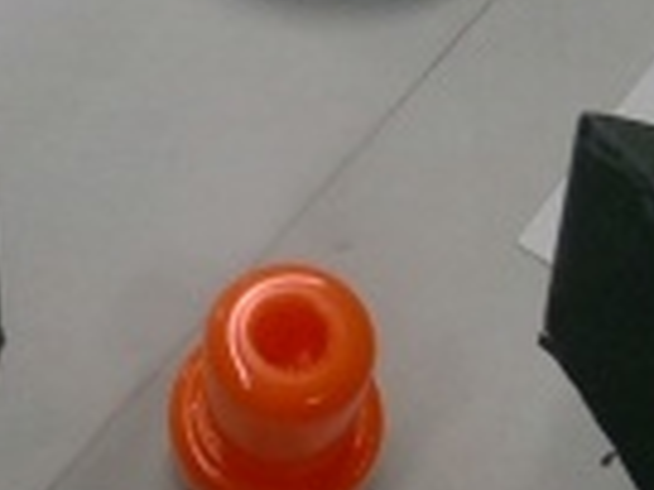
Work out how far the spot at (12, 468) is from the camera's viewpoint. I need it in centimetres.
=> About 13.1 cm
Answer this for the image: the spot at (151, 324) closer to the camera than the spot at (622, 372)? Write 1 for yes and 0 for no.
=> 0
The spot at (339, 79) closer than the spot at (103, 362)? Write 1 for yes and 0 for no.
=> 0
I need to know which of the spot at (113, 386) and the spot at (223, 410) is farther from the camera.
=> The spot at (113, 386)
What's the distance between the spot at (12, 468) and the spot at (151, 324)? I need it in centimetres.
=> About 2.7 cm
